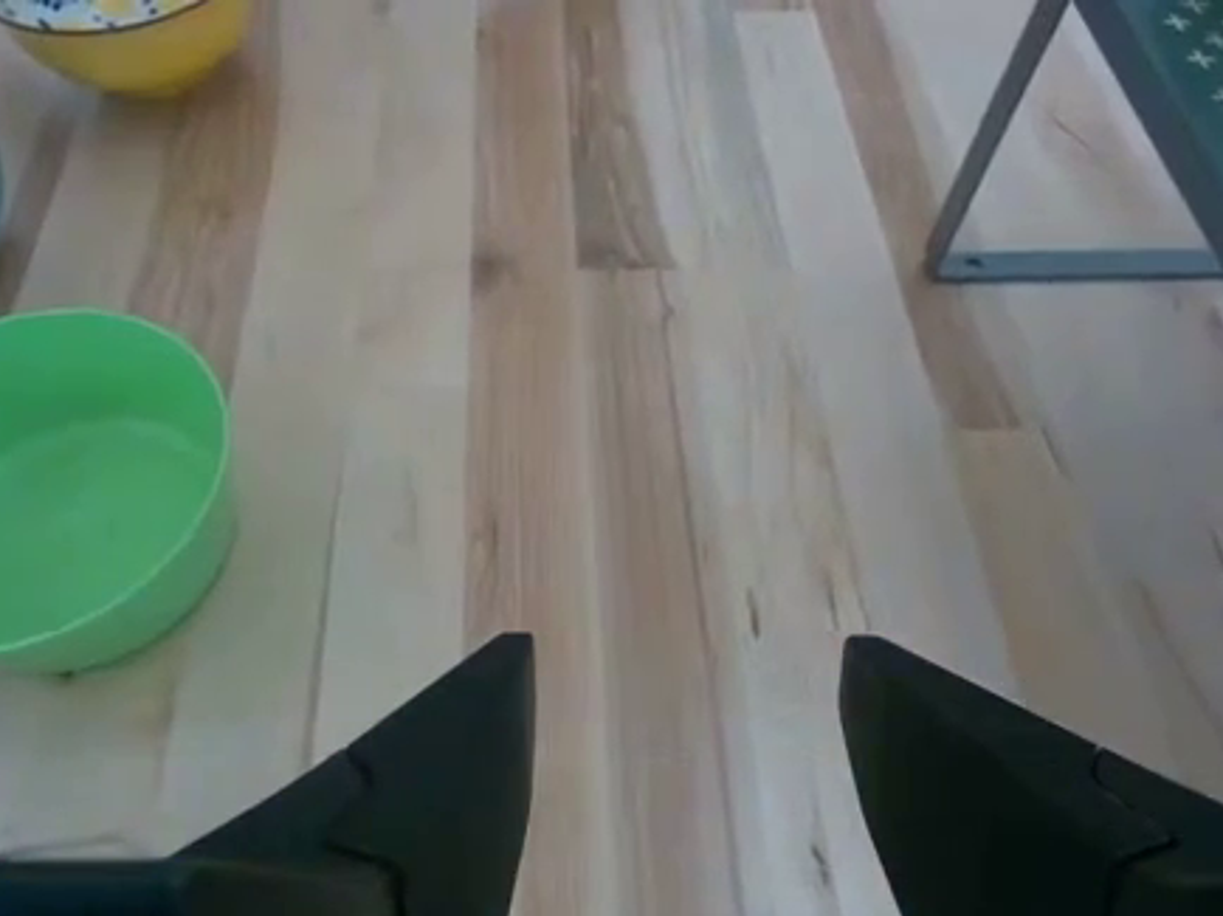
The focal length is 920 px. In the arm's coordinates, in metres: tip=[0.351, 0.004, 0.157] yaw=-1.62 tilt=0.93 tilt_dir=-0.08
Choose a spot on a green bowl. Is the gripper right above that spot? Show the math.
Green bowl: at (18, 505)
Going straight down, the gripper lands at: (615, 913)
Offset right in the picture ≈ -0.201 m
Offset up in the picture ≈ 0.123 m
Picture right, in the arm's axes = (cos(yaw), sin(yaw)) = (cos(-1.62), sin(-1.62)) = (-0.049, -0.999)
Picture up, in the arm's axes = (-sin(yaw), cos(yaw)) = (0.999, -0.049)
Move = offset right × picture right + offset up × picture up = -0.201 × (-0.049, -0.999) + 0.123 × (0.999, -0.049) = (0.133, 0.195) m
New position = tip + move = (0.351, 0.004) + (0.133, 0.195) = (0.484, 0.199) m
Length of the move = √(0.133² + 0.195²) = 0.236 m
Lined up (within 0.02 m)? 0.236 ≥ 0.02, so no
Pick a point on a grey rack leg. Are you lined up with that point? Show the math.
Grey rack leg: at (1001, 266)
Going straight down, the gripper lands at: (615, 913)
Offset right in the picture ≈ 0.160 m
Offset up in the picture ≈ 0.249 m
Picture right, in the arm's axes = (cos(yaw), sin(yaw)) = (cos(-1.62), sin(-1.62)) = (-0.049, -0.999)
Picture up, in the arm's axes = (-sin(yaw), cos(yaw)) = (0.999, -0.049)
Move = offset right × picture right + offset up × picture up = 0.160 × (-0.049, -0.999) + 0.249 × (0.999, -0.049) = (0.241, -0.172) m
New position = tip + move = (0.351, 0.004) + (0.241, -0.172) = (0.592, -0.168) m
Length of the move = √(0.241² + (-0.172)²) = 0.296 m
Lined up (within 0.02 m)? 0.296 ≥ 0.02, so no
